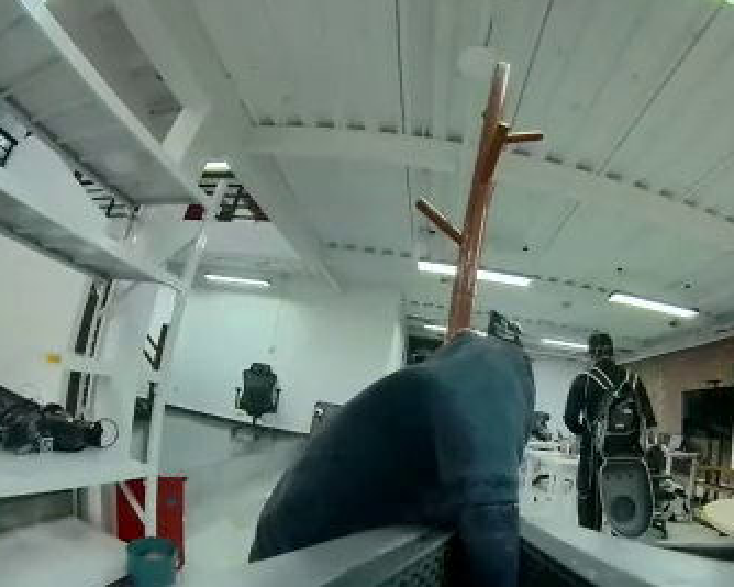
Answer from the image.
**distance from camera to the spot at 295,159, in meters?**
approximately 2.984 meters

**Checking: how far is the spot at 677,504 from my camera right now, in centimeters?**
approximately 204.1 centimeters

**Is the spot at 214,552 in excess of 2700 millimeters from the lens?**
no

